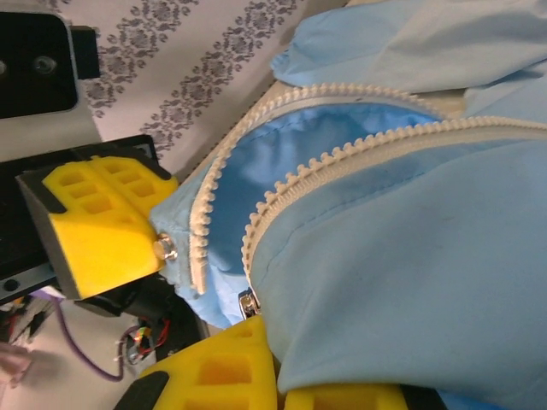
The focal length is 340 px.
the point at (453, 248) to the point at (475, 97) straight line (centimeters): 31.5
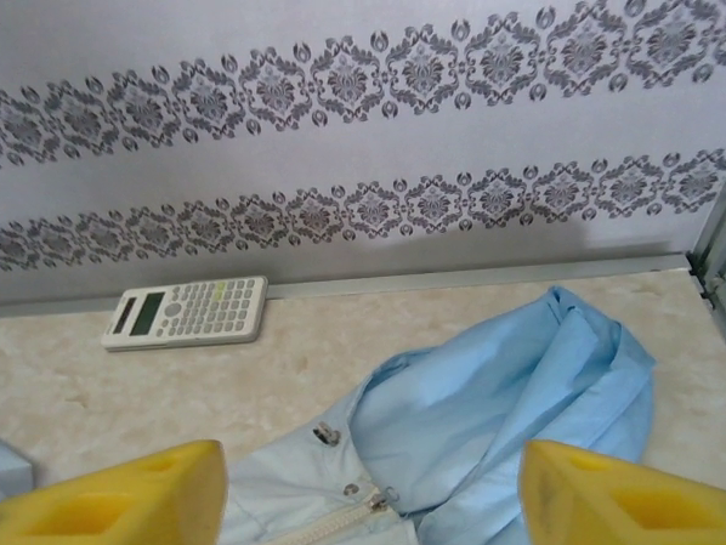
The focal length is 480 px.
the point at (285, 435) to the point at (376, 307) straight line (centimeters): 16.0
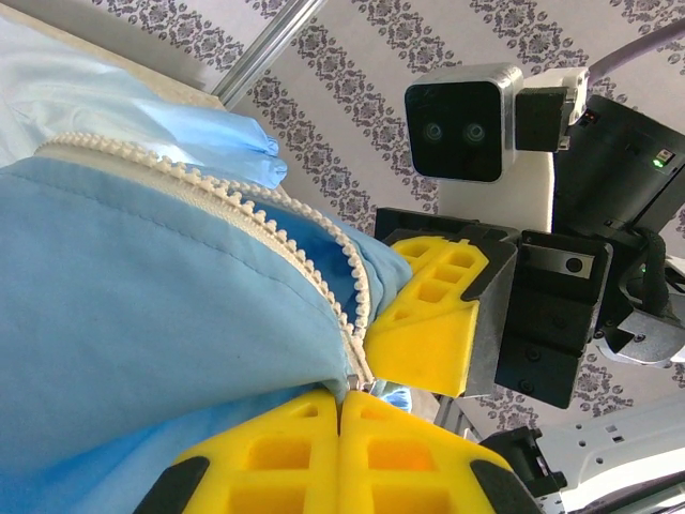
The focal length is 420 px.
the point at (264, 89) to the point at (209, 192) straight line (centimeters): 82.8
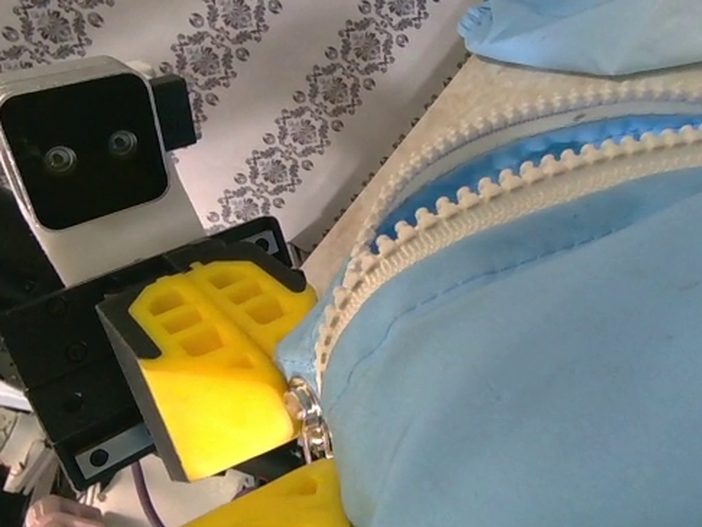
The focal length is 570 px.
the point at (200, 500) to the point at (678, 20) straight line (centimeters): 56.7
